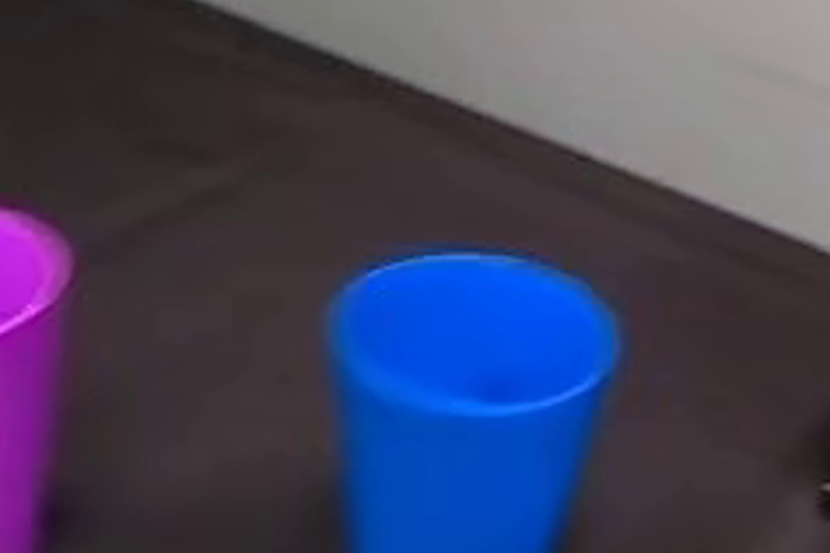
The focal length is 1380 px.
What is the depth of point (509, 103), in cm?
93.6
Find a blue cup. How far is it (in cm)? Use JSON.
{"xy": [471, 358], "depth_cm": 35.0}
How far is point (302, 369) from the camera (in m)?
0.43
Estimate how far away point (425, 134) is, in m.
0.58
